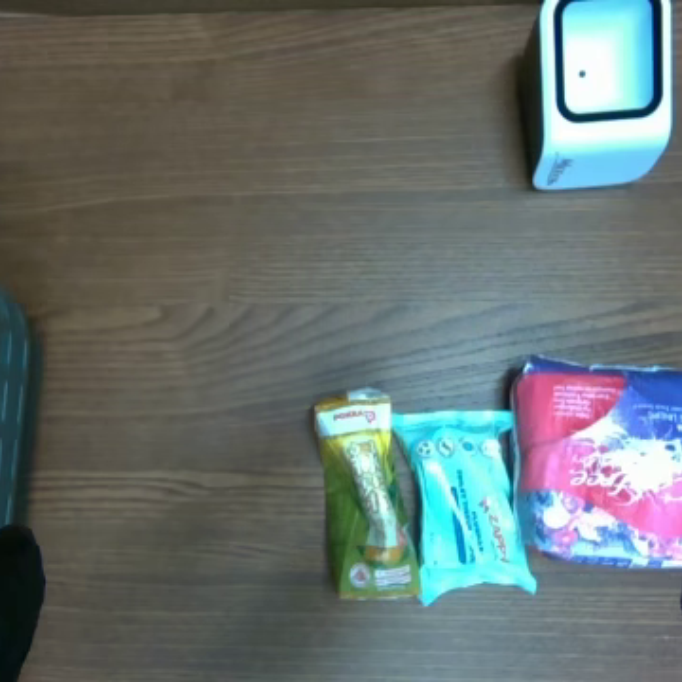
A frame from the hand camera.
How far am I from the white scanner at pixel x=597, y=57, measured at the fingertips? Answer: The gap is 424 millimetres.
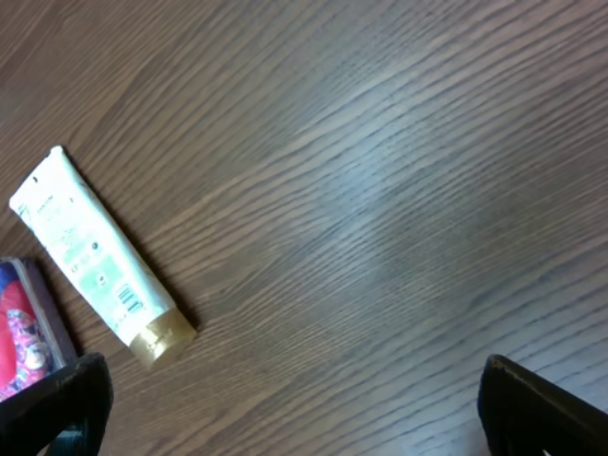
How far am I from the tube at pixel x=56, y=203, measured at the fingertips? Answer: The gap is 339 millimetres.
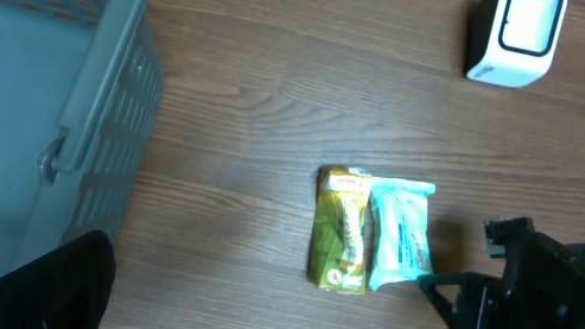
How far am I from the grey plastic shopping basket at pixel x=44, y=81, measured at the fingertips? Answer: The gap is 444 millimetres.
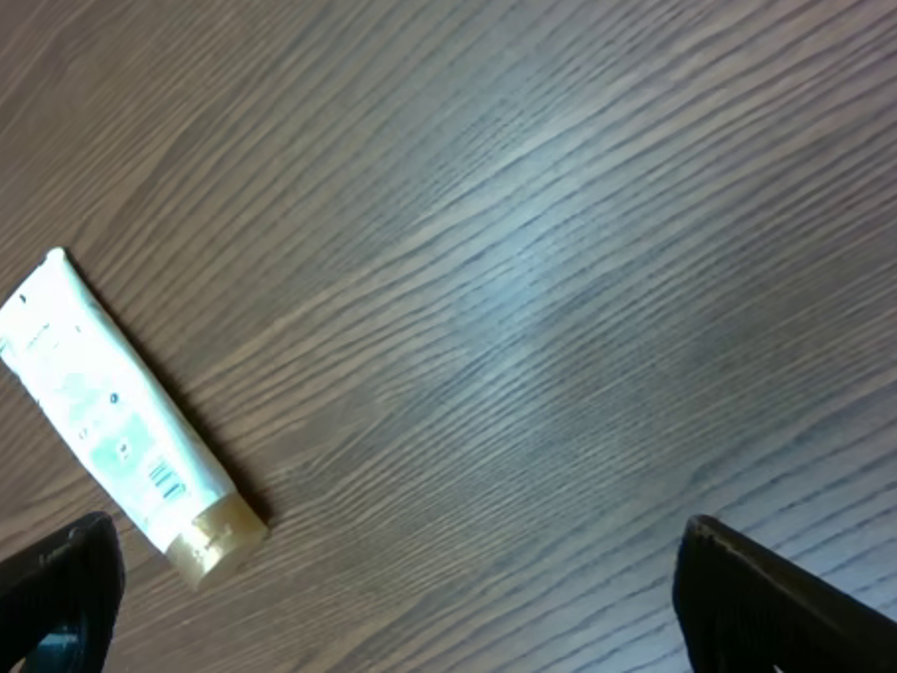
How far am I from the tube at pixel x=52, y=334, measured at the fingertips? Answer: The gap is 341 millimetres.
